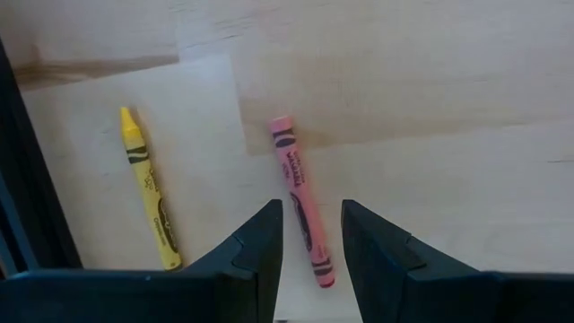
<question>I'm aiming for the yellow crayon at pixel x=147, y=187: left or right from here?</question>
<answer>left</answer>
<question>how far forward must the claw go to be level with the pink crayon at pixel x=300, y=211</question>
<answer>1.9 cm</answer>
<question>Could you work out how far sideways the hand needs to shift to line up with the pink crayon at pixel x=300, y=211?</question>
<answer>0.5 cm left</answer>
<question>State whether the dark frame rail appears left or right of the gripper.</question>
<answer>left</answer>
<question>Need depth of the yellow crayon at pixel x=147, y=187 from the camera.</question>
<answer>14.2 cm</answer>
